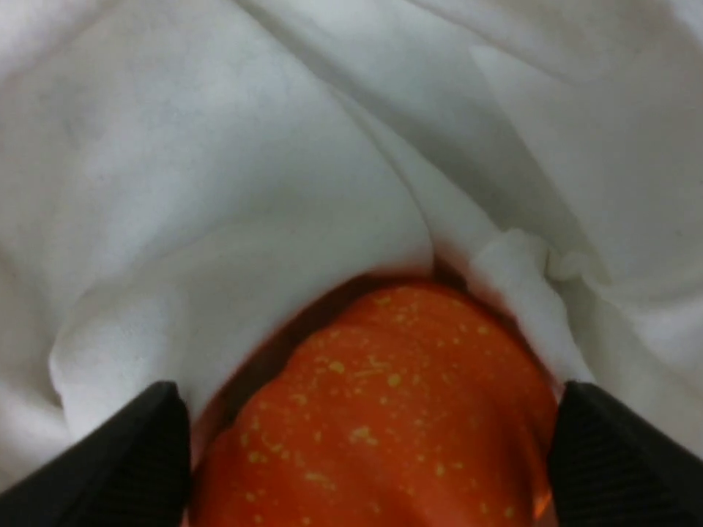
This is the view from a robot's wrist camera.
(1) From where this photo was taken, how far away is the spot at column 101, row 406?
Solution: 12.8 cm
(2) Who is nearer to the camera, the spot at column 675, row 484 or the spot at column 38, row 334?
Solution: the spot at column 675, row 484
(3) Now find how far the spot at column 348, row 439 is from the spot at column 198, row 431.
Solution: 3.5 cm
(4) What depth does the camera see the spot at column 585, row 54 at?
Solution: 15.0 cm
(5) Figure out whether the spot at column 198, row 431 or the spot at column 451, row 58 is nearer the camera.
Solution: the spot at column 198, row 431
